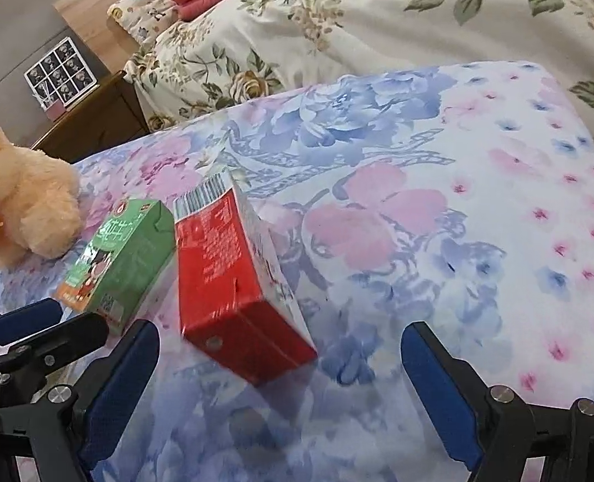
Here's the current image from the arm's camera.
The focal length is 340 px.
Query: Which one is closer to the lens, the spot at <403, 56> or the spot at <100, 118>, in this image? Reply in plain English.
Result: Of the spot at <403, 56> and the spot at <100, 118>, the lower depth value goes to the spot at <403, 56>.
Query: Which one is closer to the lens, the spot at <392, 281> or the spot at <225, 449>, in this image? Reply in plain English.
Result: Of the spot at <392, 281> and the spot at <225, 449>, the lower depth value goes to the spot at <225, 449>.
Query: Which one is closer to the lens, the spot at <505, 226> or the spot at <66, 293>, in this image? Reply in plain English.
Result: Of the spot at <505, 226> and the spot at <66, 293>, the lower depth value goes to the spot at <505, 226>.
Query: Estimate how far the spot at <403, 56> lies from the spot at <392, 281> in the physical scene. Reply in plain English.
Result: The distance of the spot at <392, 281> from the spot at <403, 56> is about 50.5cm.
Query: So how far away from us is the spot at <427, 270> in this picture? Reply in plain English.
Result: From the viewpoint of this photo, the spot at <427, 270> is 13.7cm away.
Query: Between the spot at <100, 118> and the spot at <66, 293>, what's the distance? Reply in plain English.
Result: The distance of the spot at <100, 118> from the spot at <66, 293> is about 108.1cm.
